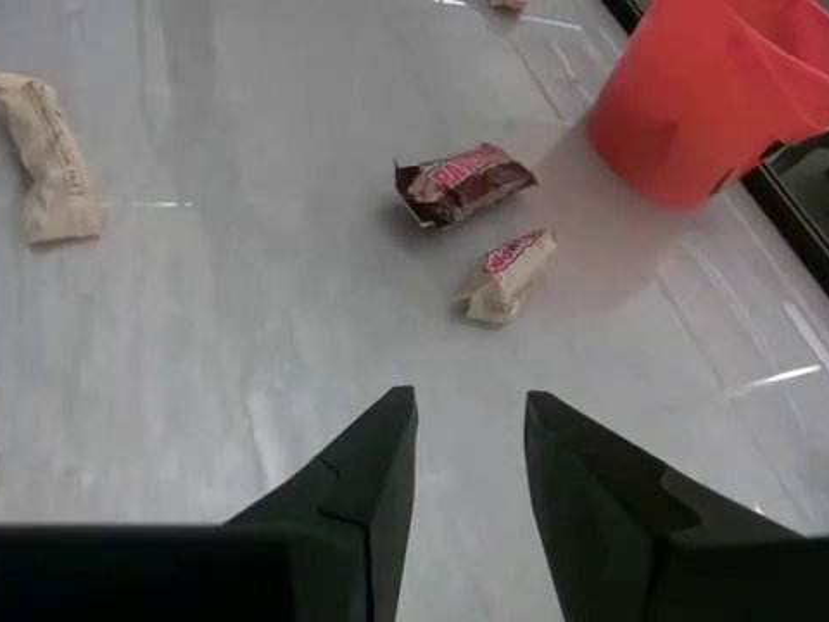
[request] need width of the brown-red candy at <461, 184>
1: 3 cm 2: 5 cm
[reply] 1
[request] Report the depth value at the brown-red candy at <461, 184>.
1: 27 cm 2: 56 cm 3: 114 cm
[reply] 1
